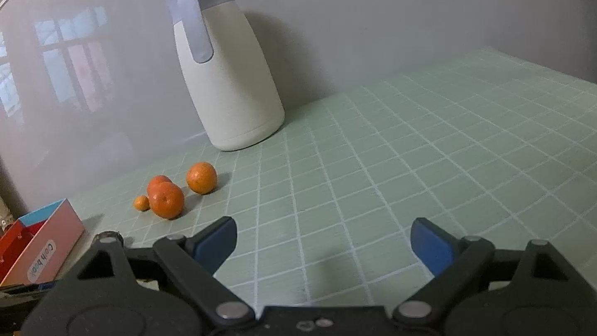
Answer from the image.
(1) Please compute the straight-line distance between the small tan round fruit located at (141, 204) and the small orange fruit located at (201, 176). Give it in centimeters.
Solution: 10.7 cm.
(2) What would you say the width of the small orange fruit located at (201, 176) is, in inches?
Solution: 1.5 in.
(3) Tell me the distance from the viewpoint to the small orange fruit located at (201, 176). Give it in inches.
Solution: 13.2 in.
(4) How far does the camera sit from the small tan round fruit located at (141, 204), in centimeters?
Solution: 35.0 cm.
